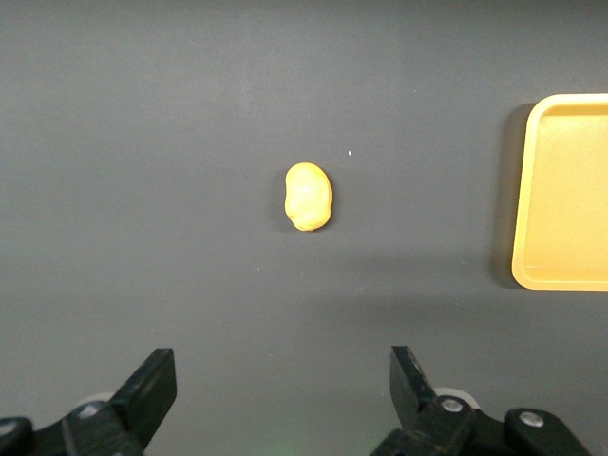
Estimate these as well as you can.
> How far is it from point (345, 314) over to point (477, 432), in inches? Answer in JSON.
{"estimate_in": 19.0}
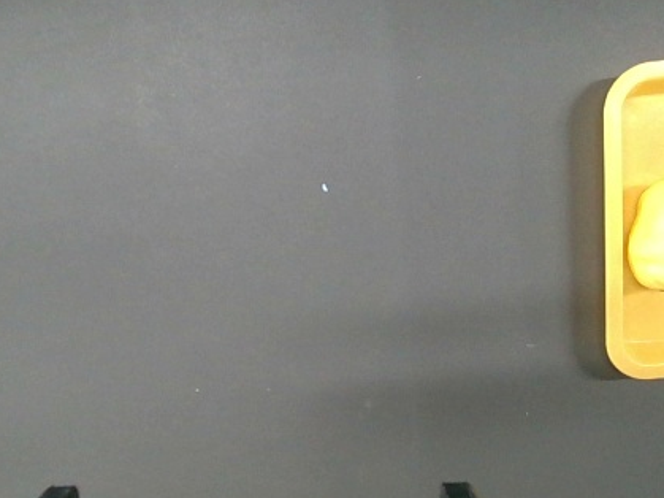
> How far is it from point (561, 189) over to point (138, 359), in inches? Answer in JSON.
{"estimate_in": 16.1}
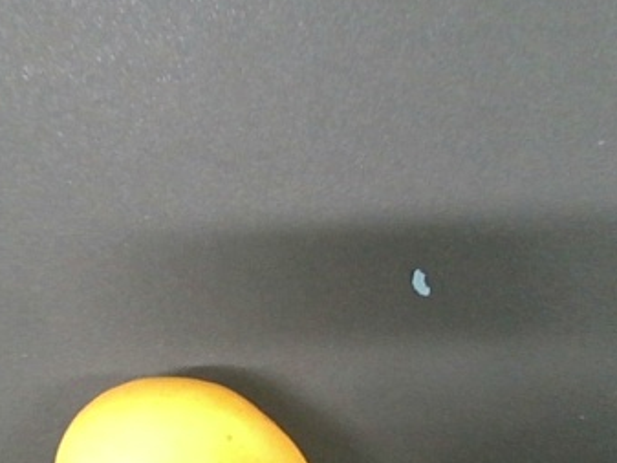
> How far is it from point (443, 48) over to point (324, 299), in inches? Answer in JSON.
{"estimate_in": 2.6}
